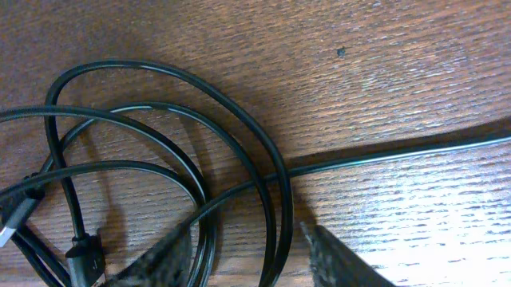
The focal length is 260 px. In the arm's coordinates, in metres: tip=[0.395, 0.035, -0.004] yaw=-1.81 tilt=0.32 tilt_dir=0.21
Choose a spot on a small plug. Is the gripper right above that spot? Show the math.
Small plug: at (18, 206)
Going straight down, the gripper lands at: (255, 228)
Offset right in the image ≈ -0.102 m
Offset up in the image ≈ 0.005 m
Image right, in the arm's axes = (cos(yaw), sin(yaw)) = (cos(-1.81), sin(-1.81)) = (-0.237, -0.972)
Image up, in the arm's axes = (-sin(yaw), cos(yaw)) = (0.972, -0.237)
Move = offset right · image right + offset up · image up = -0.102 · (-0.237, -0.972) + 0.005 · (0.972, -0.237) = (0.029, 0.098) m
Goal = tip + move = (0.395, 0.035) + (0.029, 0.098) = (0.424, 0.133) m
Length of the move = √(0.029² + 0.098²) = 0.102 m
Lined up (within 0.02 m)? 0.102 ≥ 0.02, so no
